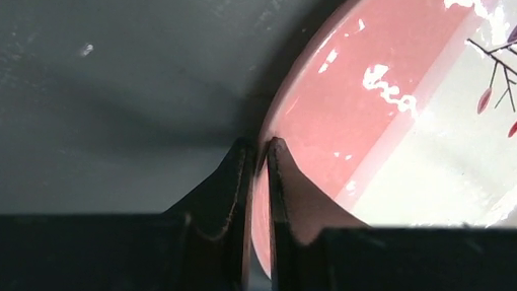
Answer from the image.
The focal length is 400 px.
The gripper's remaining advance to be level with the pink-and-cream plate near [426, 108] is 2.5 centimeters.
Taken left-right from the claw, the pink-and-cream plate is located 7.1 centimeters right.
